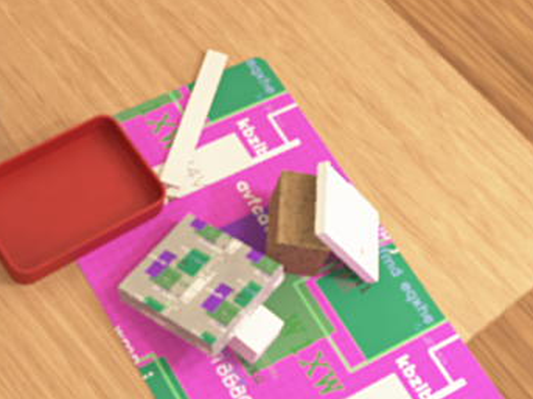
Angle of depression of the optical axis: 59°
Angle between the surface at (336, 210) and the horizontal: 49°
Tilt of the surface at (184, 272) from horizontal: 18°
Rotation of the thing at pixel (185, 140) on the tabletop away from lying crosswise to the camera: 75°
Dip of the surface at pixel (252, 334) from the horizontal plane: 1°
